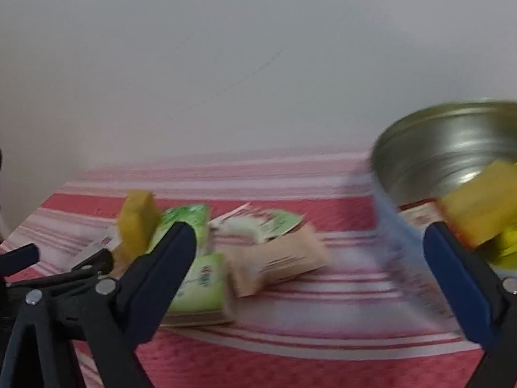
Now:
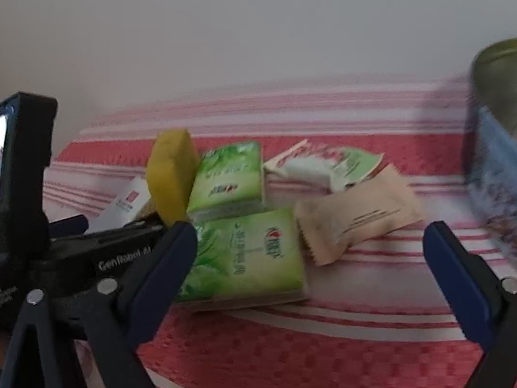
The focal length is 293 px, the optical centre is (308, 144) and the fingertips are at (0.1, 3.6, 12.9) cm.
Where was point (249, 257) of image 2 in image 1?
[187, 285]
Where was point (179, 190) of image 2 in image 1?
[142, 238]
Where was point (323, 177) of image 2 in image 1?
[252, 233]
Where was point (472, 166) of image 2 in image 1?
[373, 222]
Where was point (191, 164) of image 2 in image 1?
[152, 218]
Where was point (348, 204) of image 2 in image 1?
[267, 252]
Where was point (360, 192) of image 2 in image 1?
[278, 243]
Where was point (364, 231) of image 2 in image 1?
[277, 272]
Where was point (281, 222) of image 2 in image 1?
[213, 262]
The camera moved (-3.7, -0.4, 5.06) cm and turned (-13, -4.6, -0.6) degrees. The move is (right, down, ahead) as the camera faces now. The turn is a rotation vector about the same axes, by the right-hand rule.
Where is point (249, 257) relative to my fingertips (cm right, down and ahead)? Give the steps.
Same point in image 1: (187, 285)
Lens distortion: too large to triangulate
Depth by eye ≈ 14.5 cm
Right of the camera ≈ -3.1 cm
Down from the camera ≈ 6.0 cm
From the fingertips = (right, down, depth) − fingertips = (-3.1, 6.0, 14.5) − (0.1, 3.6, 12.9) = (-3.2, 2.4, 1.6) cm
Between the fingers? no
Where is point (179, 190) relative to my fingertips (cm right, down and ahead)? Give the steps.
Same point in image 1: (142, 238)
Lens distortion: too large to triangulate
Depth by eye ≈ 18.3 cm
Right of the camera ≈ -8.7 cm
Down from the camera ≈ 3.1 cm
From the fingertips = (right, down, depth) − fingertips = (-8.7, 3.1, 18.3) − (0.1, 3.6, 12.9) = (-8.8, -0.5, 5.4) cm
Between the fingers? no
